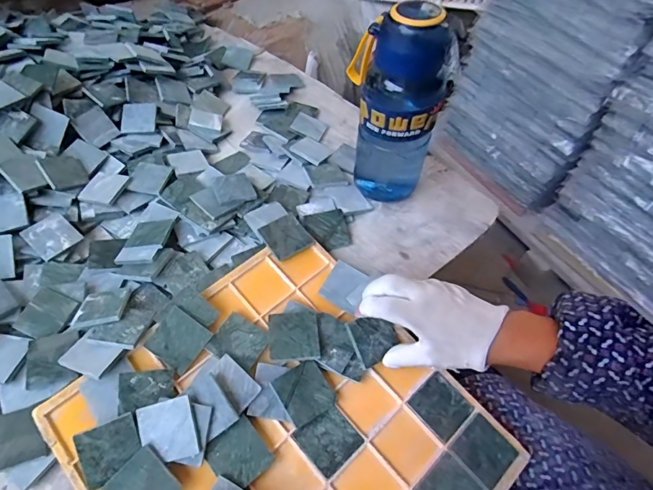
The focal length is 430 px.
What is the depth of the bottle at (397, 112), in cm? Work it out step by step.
Edges: (431, 1), (359, 190)
Physical size ≈ 24.0 cm
Size in the image = √((431 - 359)² + (190 - 1)²) = 202 px
Depth = focal length · physical size / size in the image = 430 · 24.0 / 202 = 51.1 cm
